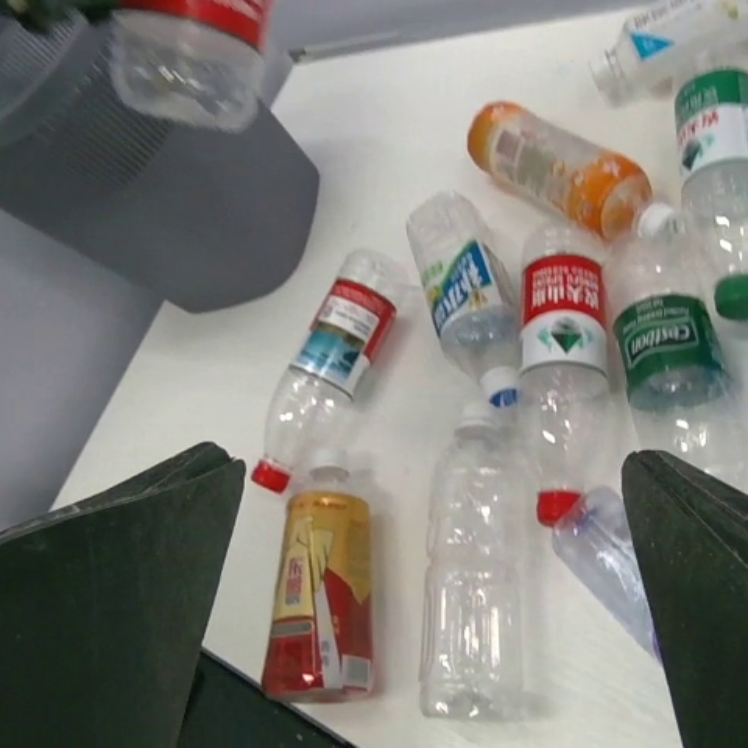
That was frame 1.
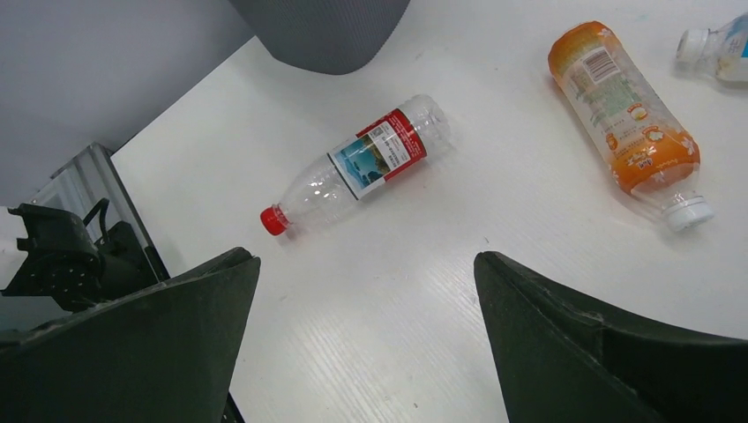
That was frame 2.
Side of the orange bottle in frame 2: right.
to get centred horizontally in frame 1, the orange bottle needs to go left.
